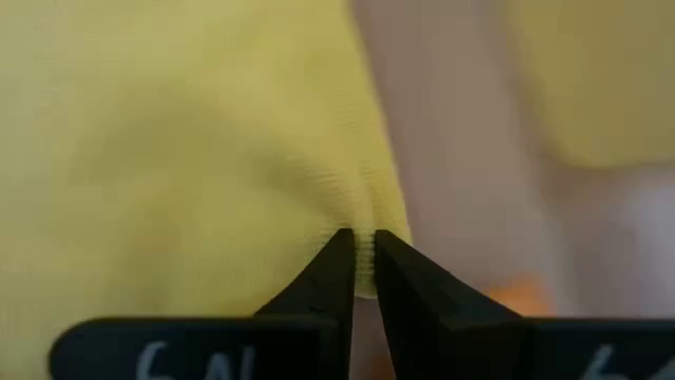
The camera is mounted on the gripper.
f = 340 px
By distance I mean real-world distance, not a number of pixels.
1. Between the spot at (282,53) and the spot at (424,299), what's the distance?
13.0 centimeters
2. what depth is the spot at (200,70) at
14.7 centimeters
3. Need the closer of the spot at (68,29) and the spot at (424,299) to the camera.
the spot at (424,299)
4. The spot at (257,129) is how far from the camera?
14.3 centimeters
5. Depth estimate for the spot at (643,261), please.
14.7 centimeters
6. Distance between the spot at (399,140) and the spot at (200,70) please
9.0 centimeters
7. I'd like the distance from the camera to the spot at (399,140).
13.5 centimeters
8. Tell me how far it is between the spot at (68,29) and the spot at (643,261).
26.3 centimeters
